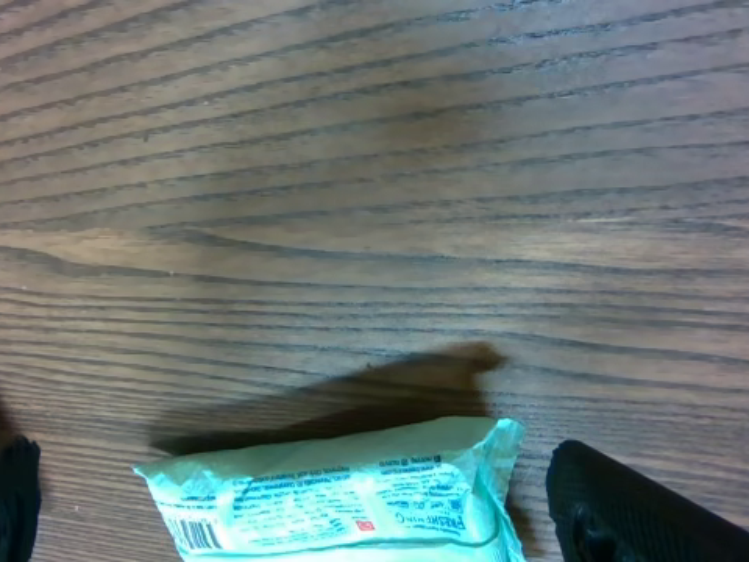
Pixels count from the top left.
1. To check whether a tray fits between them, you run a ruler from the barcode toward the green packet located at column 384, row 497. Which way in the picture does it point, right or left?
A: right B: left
A: right
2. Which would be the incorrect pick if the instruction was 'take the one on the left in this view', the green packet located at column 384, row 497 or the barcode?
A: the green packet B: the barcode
A: the green packet
